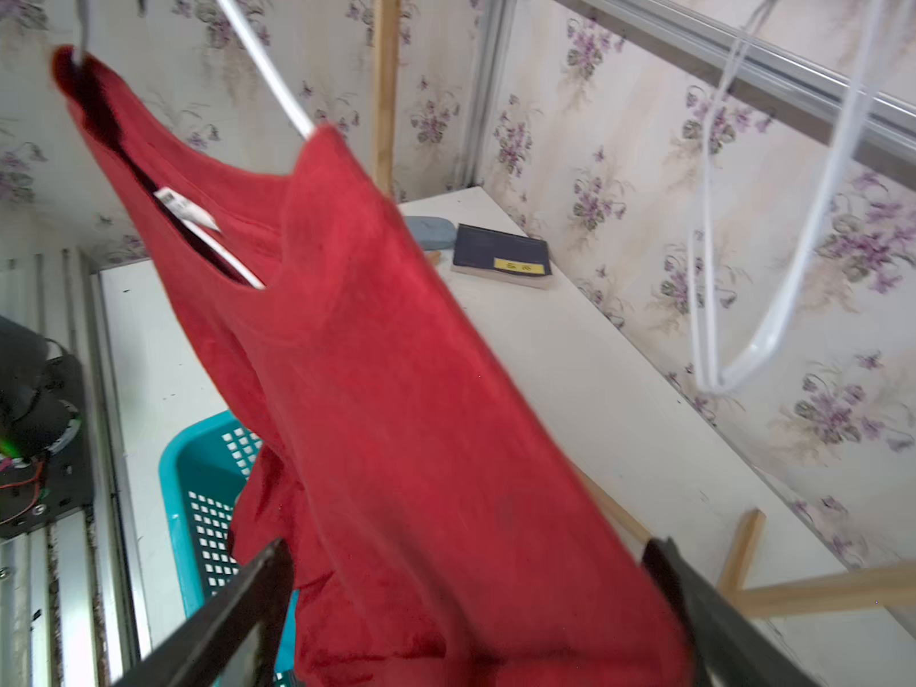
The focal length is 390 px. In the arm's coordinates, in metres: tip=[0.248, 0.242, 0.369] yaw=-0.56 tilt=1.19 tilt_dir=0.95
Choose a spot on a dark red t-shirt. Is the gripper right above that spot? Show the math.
Dark red t-shirt: pixel (348, 344)
Going straight down, the gripper lands at: (400, 666)
Error right in the picture ≈ -0.033 m
Error up in the picture ≈ 0.035 m
Picture right, in the arm's axes = (cos(yaw), sin(yaw)) = (cos(-0.56), sin(-0.56)) = (0.847, -0.531)
Picture up, in the arm's axes = (-sin(yaw), cos(yaw)) = (0.531, 0.847)
Move = error right * picture right + error up * picture up = -0.033 * (0.847, -0.531) + 0.035 * (0.531, 0.847) = (-0.009, 0.047) m
Target = tip + move = (0.248, 0.242) + (-0.009, 0.047) = (0.239, 0.289) m
Length of the move = sqrt((-0.009)^2 + 0.047^2) = 0.048 m
Lined up (within 0.02 m)? 0.048 >= 0.02, so no
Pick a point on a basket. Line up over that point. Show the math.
Basket: pixel (207, 461)
Going straight down, the gripper lands at: (400, 666)
Error right in the picture ≈ -0.205 m
Error up in the picture ≈ 0.136 m
Picture right, in the arm's axes = (cos(yaw), sin(yaw)) = (cos(-0.56), sin(-0.56)) = (0.847, -0.531)
Picture up, in the arm's axes = (-sin(yaw), cos(yaw)) = (0.531, 0.847)
Move = error right * picture right + error up * picture up = -0.205 * (0.847, -0.531) + 0.136 * (0.531, 0.847) = (-0.101, 0.224) m
Target = tip + move = (0.248, 0.242) + (-0.101, 0.224) = (0.147, 0.466) m
Length of the move = sqrt((-0.101)^2 + 0.224^2) = 0.246 m
Already lined up (within 0.02 m)? 0.246 >= 0.02, so no
